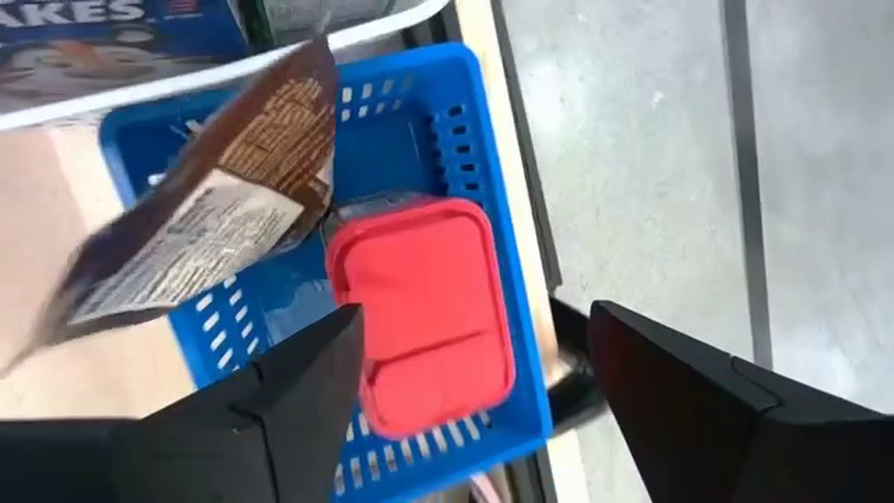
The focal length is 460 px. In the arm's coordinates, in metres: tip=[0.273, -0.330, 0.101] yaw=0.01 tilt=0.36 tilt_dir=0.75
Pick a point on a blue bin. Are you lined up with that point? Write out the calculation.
Blue bin: at (414, 134)
Going straight down, the gripper lands at: (461, 304)
Gap right in the picture ≈ 0.002 m
Gap up in the picture ≈ 0.056 m
Picture right, in the arm's axes = (cos(yaw), sin(yaw)) = (cos(0.01), sin(0.01)) = (1.000, 0.010)
Picture up, in the arm's axes = (-sin(yaw), cos(yaw)) = (-0.010, 1.000)
Move = gap right · picture right + gap up · picture up = 0.002 · (1.000, 0.010) + 0.056 · (-0.010, 1.000) = (0.001, 0.056) m
Goal = tip + move = (0.273, -0.330) + (0.001, 0.056) = (0.274, -0.274) m
Distance to move = √(0.001² + 0.056²) = 0.056 m
Lined up (within 0.02 m)? 0.056 ≥ 0.02, so no
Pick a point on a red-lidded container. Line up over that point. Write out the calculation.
Red-lidded container: at (411, 253)
Going straight down, the gripper lands at: (461, 304)
Gap right in the picture ≈ -0.015 m
Gap up in the picture ≈ 0.014 m
Picture right, in the arm's axes = (cos(yaw), sin(yaw)) = (cos(0.01), sin(0.01)) = (1.000, 0.010)
Picture up, in the arm's axes = (-sin(yaw), cos(yaw)) = (-0.010, 1.000)
Move = gap right · picture right + gap up · picture up = -0.015 · (1.000, 0.010) + 0.014 · (-0.010, 1.000) = (-0.015, 0.014) m
Goal = tip + move = (0.273, -0.330) + (-0.015, 0.014) = (0.258, -0.316) m
Distance to move = √((-0.015)² + 0.014²) = 0.021 m
Lined up before the move (within 0.02 m)? 0.021 ≥ 0.02, so no
